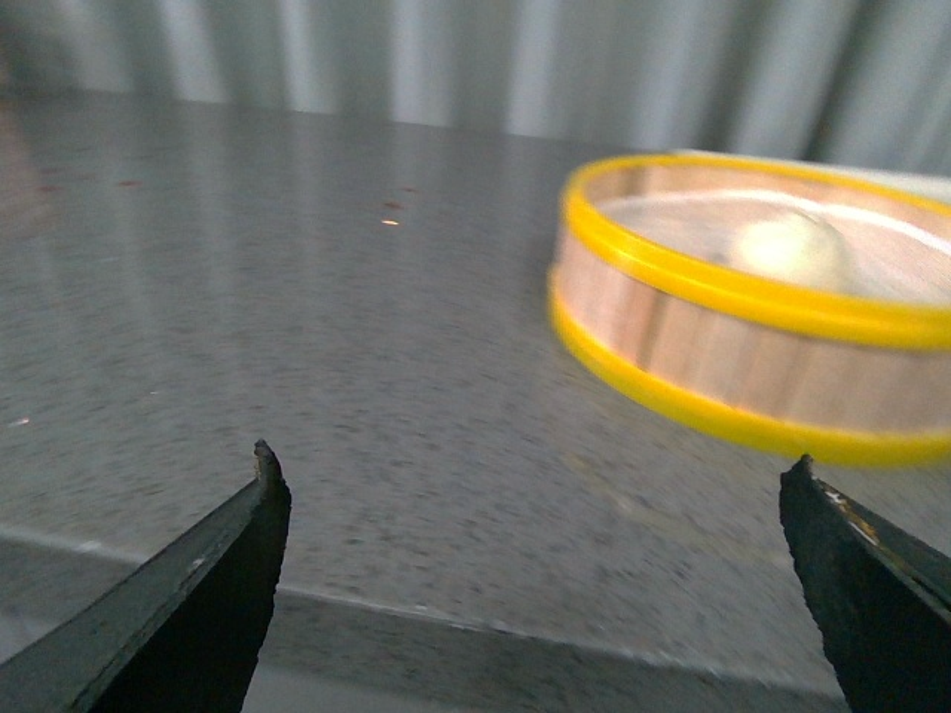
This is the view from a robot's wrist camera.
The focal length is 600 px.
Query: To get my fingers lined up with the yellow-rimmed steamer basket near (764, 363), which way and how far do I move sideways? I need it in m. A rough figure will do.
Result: Roughly 0.10m right.
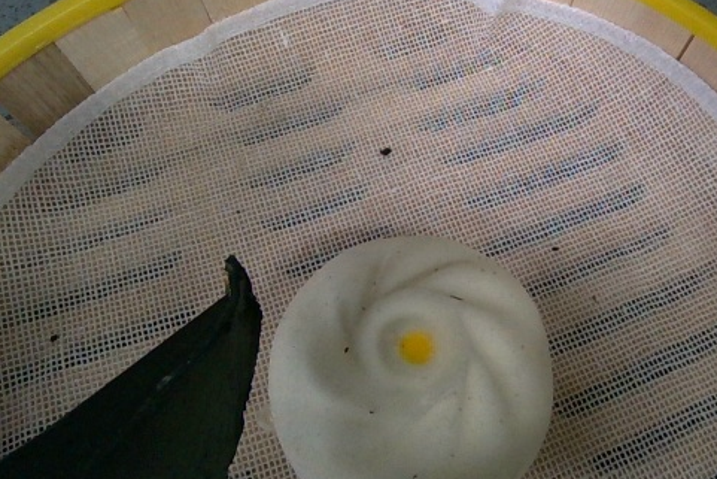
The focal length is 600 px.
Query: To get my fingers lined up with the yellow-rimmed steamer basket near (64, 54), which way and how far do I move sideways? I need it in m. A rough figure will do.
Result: Roughly 0.10m left.
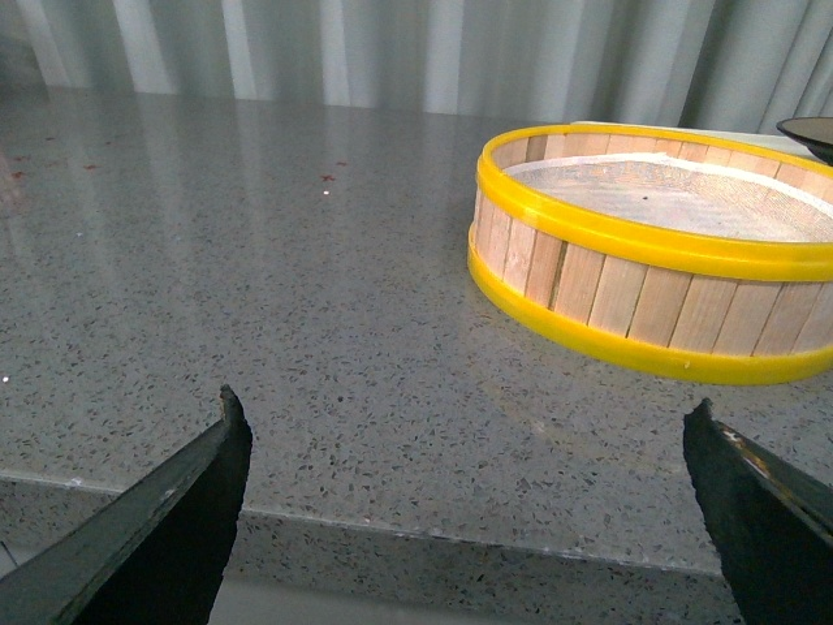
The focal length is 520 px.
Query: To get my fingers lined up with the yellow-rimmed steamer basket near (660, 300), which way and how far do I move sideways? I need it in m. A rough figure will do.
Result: Roughly 0.09m right.
